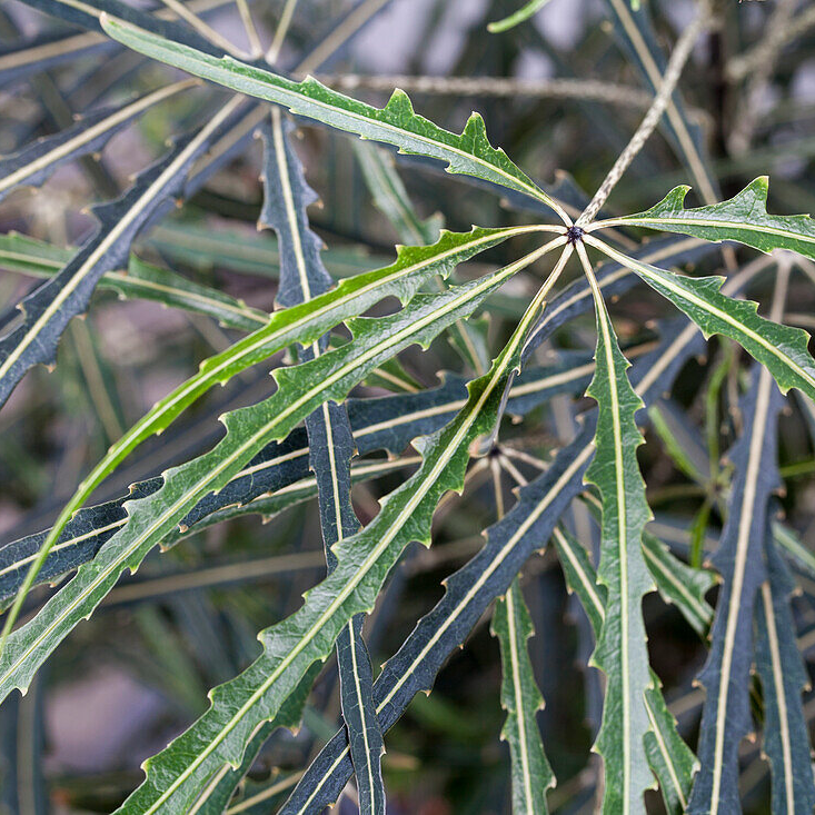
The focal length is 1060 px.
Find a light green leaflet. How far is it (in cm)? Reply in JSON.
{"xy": [619, 574], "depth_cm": 23.8}
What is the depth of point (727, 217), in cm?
24.4
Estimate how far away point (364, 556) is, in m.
0.24
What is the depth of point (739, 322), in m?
0.24
